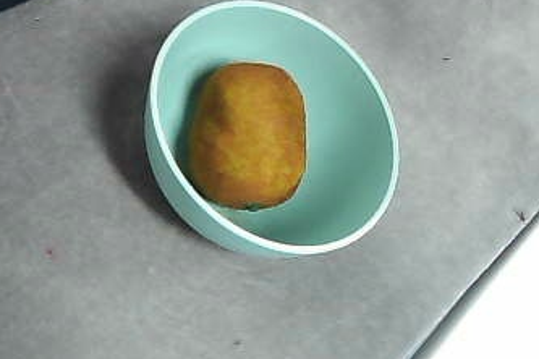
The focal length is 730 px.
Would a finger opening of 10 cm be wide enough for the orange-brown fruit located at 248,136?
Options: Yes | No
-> Yes
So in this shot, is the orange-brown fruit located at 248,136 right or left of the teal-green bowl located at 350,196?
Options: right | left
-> left
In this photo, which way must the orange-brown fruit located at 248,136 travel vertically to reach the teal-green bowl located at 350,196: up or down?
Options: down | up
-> down
